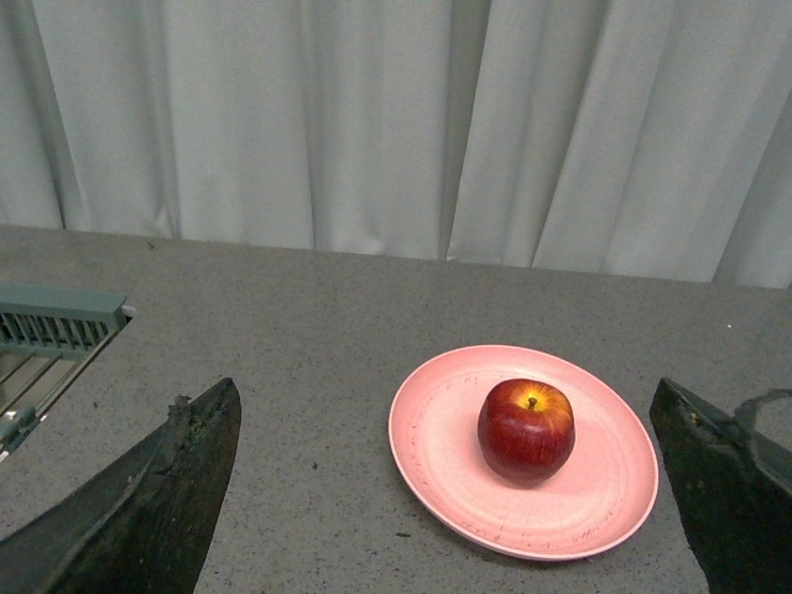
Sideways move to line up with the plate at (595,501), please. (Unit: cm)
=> Looks like 15.3 centimetres right.
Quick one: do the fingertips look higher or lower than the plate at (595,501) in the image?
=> In the image, the fingertips appear higher than the plate at (595,501).
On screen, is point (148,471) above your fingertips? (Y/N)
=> N.
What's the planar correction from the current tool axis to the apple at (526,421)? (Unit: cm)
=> Move 9.0 centimetres right and 19.8 centimetres down.
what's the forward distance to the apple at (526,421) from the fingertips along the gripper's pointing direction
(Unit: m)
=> It's 0.202 metres.
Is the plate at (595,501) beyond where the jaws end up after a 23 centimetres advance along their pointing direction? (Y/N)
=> N
